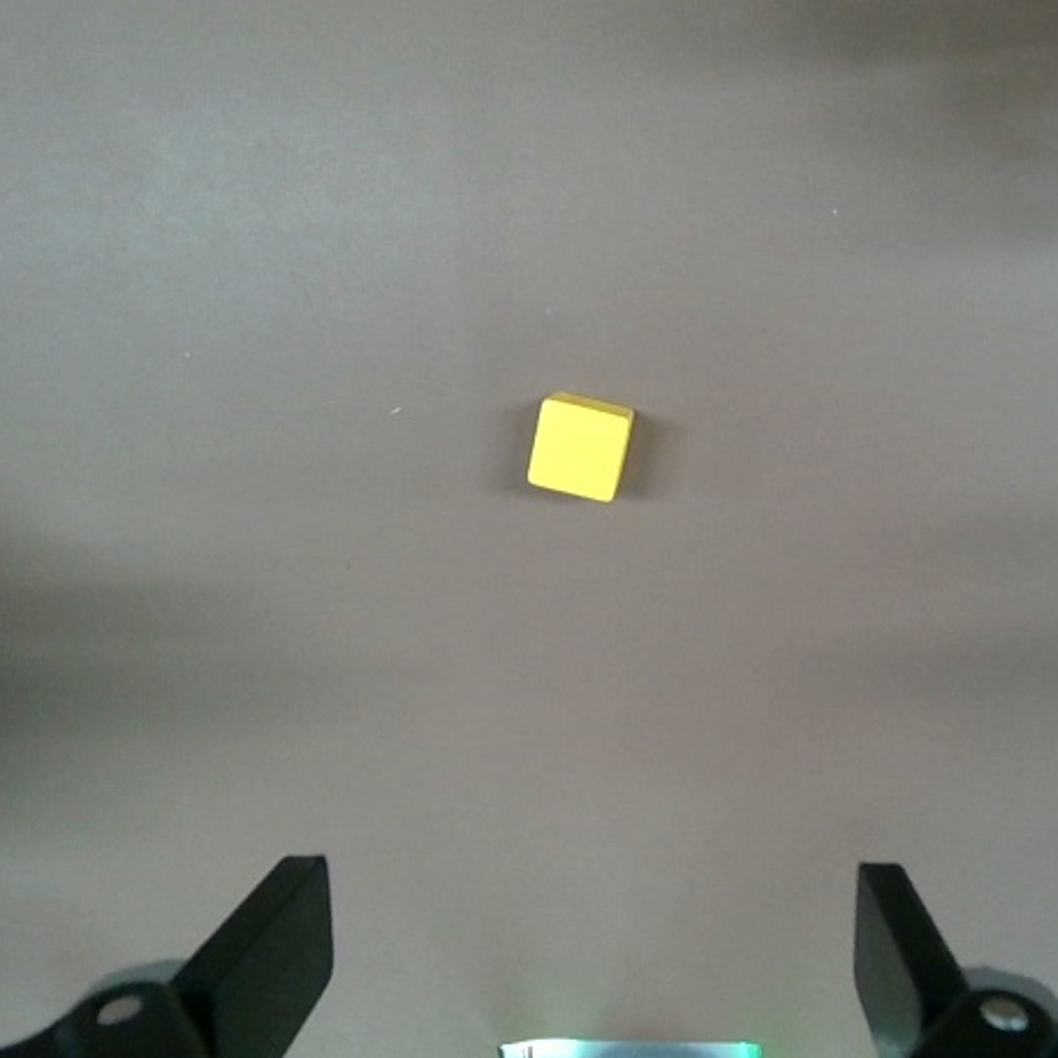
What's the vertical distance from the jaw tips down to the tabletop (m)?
The tips are 0.41 meters up.
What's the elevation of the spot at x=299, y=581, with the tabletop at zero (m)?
Its height is 0.00 meters.
